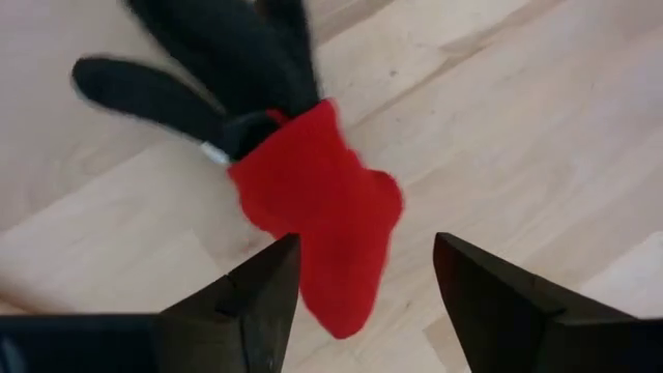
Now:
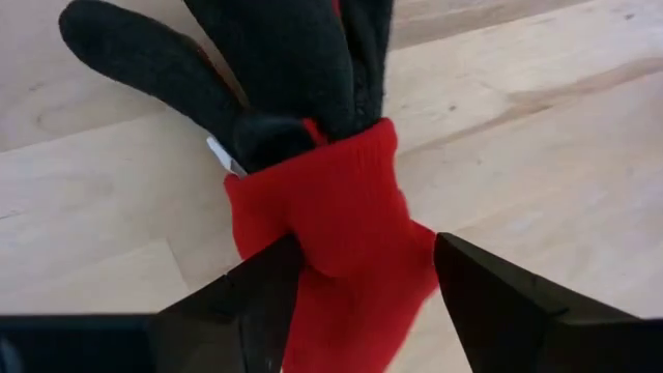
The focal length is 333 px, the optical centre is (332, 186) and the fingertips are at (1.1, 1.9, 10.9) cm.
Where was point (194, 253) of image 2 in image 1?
[215, 236]
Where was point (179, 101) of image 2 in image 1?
[173, 120]
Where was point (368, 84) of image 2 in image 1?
[304, 77]
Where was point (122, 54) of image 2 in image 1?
[124, 92]
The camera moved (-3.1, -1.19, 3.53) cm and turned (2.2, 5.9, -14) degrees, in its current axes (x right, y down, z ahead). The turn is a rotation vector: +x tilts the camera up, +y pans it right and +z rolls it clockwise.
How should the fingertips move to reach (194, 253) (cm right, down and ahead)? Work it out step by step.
Same point in image 1: (215, 236)
Lens distortion: small
With the camera's turn undone = (215, 236) rotated by (-2.2, -5.9, 14) degrees = (164, 216)
Disparity in y = 216 - 253 = -37 px
Pixels from centre = 216 - 186 = 30 px
Depth = (focal length * move down - pixels from centre * move ahead) / disparity = (333 * (-1.19) - 30 * 3.53) / (-37) = (-396.27 - 105.9) / (-37) = -502.17 / (-37) = 13.6 cm
Right of the camera = (x - centre x) * depth / focal length = (194 - 332) * 13.6 / 333 = -5.6 cm
Down from the camera = (y - centre y) * depth / focal length = (253 - 186) * 13.6 / 333 = 2.7 cm
Offset = (right, down, depth) - fingertips = (-5.6, 2.7, 13.6) - (1.1, 1.9, 10.9) = (-6.7, 0.8, 2.7) cm
Between the fingers? no
